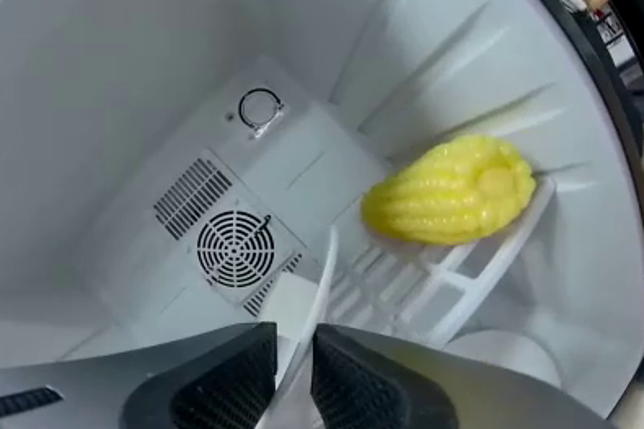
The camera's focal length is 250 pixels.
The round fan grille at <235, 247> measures 83 mm across.
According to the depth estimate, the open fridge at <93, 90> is 128 mm from the camera.
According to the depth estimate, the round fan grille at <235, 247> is 247 mm from the camera.
